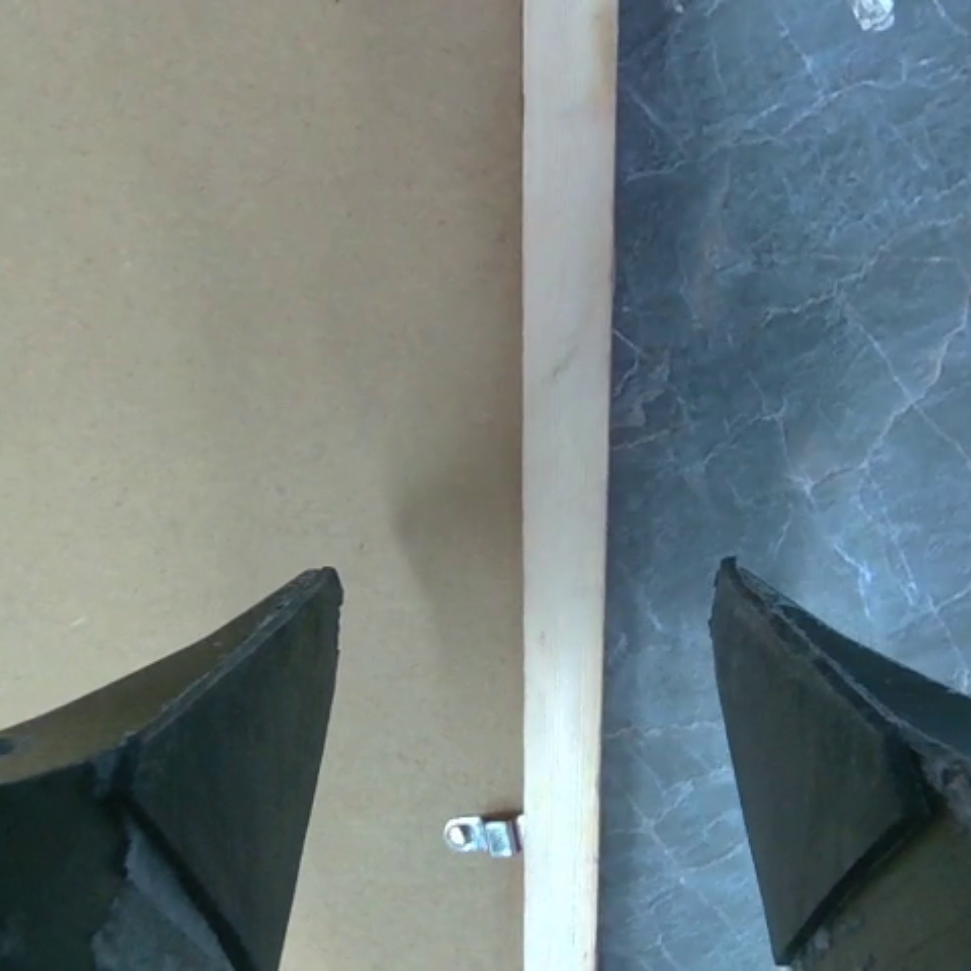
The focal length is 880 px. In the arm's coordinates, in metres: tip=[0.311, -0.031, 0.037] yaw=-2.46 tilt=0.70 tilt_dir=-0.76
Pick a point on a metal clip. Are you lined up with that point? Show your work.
Metal clip: at (476, 834)
Going straight down, the gripper lands at: (539, 550)
Offset right in the image ≈ -0.015 m
Offset up in the image ≈ -0.068 m
Image right, in the arm's axes = (cos(yaw), sin(yaw)) = (cos(-2.46), sin(-2.46)) = (-0.777, -0.630)
Image up, in the arm's axes = (-sin(yaw), cos(yaw)) = (0.630, -0.777)
Move = offset right * image right + offset up * image up = -0.015 * (-0.777, -0.630) + (-0.068) * (0.630, -0.777) = (-0.031, 0.062) m
Goal = tip + move = (0.311, -0.031) + (-0.031, 0.062) = (0.280, 0.031) m
Length of the move = sqrt((-0.031)^2 + 0.062^2) = 0.069 m
Lined up (within 0.02 m)? 0.069 >= 0.02, so no
